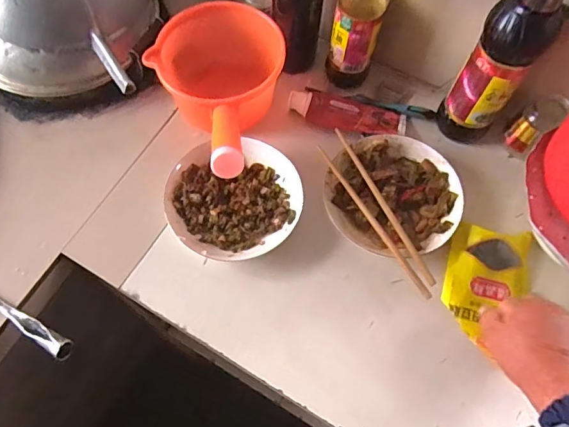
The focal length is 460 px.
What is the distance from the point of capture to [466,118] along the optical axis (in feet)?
2.019

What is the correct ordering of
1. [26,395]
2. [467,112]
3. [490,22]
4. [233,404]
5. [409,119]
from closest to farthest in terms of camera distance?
[490,22]
[467,112]
[409,119]
[26,395]
[233,404]

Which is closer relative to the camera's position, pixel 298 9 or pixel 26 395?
pixel 298 9

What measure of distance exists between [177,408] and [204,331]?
856 millimetres

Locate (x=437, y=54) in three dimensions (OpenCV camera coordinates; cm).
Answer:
(21.2, -22.1, 66.0)

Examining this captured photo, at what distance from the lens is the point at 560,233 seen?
51.2cm

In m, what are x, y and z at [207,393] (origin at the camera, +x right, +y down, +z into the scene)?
(-0.224, 0.525, 1.306)

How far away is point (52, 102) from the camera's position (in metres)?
0.666

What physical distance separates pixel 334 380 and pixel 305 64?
450 millimetres

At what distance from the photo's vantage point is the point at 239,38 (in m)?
0.668

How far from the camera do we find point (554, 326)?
0.442 meters

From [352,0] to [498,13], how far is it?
16.4cm

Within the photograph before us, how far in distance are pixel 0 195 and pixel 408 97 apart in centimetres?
60.1

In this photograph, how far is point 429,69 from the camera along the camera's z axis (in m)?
0.682

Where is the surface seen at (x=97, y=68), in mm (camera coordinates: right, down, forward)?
(-265, -204, 648)

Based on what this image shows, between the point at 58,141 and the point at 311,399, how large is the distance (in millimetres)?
497

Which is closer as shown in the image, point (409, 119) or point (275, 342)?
point (275, 342)

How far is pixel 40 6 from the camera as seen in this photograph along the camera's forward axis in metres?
0.587

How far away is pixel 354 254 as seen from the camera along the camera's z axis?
1.924 feet

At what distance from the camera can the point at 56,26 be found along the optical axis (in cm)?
60.3

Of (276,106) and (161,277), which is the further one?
(276,106)

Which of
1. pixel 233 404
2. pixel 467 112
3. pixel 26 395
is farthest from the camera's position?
pixel 233 404

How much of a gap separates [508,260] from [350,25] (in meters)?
0.351
